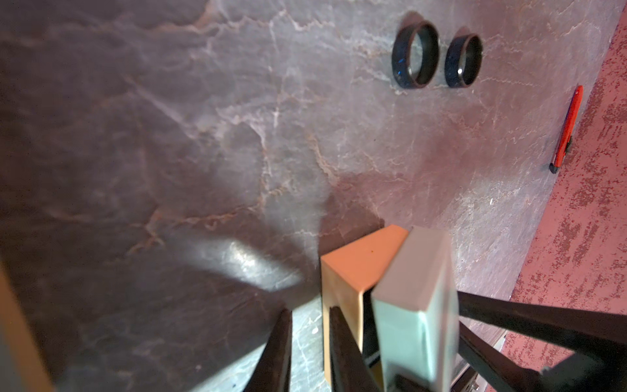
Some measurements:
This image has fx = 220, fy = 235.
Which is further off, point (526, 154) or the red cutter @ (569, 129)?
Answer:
The red cutter @ (569, 129), it's more distant.
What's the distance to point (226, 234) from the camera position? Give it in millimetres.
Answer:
Its depth is about 71 millimetres.
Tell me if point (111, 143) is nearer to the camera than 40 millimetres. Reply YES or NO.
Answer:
NO
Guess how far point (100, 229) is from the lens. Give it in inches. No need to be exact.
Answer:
Roughly 2 inches from the viewpoint.
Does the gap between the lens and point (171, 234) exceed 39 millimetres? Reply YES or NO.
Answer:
YES
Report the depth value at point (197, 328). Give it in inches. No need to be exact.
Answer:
It's roughly 3 inches from the lens.
